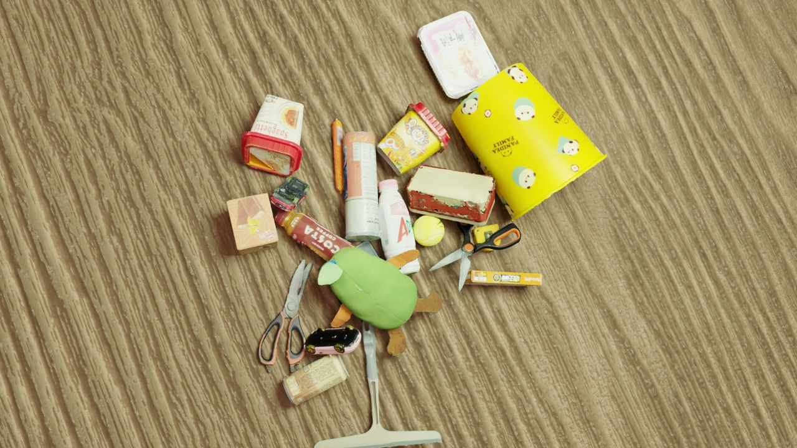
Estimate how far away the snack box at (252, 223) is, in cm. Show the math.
Opposite edges: (246, 196), (258, 250)
Real size: about 10.6 cm
Size in the image = sqrt((258 - 246)^2 + (250 - 196)^2) = 55 px
Focal length: about 570 px
Distance = focal length * real size / size in the image = 570 * 10.6 / 55 = 109.9 cm
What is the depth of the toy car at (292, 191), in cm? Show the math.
Opposite edges: (299, 179), (280, 208)
Real size: about 6.9 cm
Size in the image = sqrt((299 - 280)^2 + (208 - 179)^2) = 35 px
Distance = focal length * real size / size in the image = 570 * 6.9 / 35 = 112.4 cm
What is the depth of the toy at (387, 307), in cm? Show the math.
Opposite edges: (318, 273), (440, 307)
Real size: about 24.1 cm
Size in the image = sqrt((440 - 318)^2 + (307 - 273)^2) = 127 px
Distance = focal length * real size / size in the image = 570 * 24.1 / 127 = 108.2 cm
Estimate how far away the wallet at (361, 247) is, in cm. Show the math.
Opposite edges: (318, 276), (375, 248)
Real size: about 12.9 cm
Size in the image = sqrt((375 - 318)^2 + (276 - 248)^2) = 64 px
Distance = focal length * real size / size in the image = 570 * 12.9 / 64 = 114.9 cm
